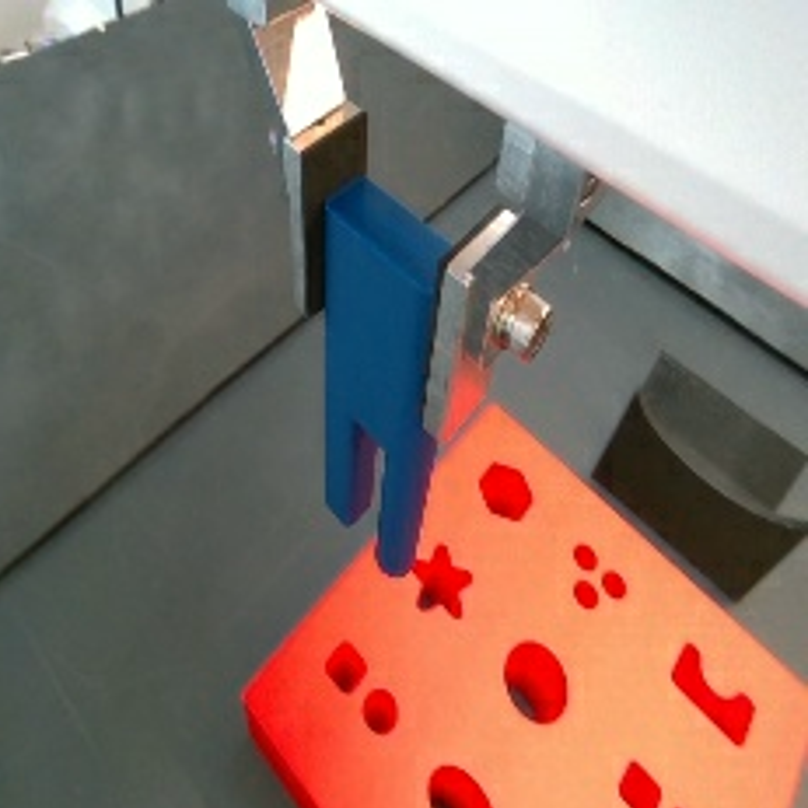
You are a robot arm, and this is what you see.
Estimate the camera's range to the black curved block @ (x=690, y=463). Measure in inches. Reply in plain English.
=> The depth is 17.4 in.
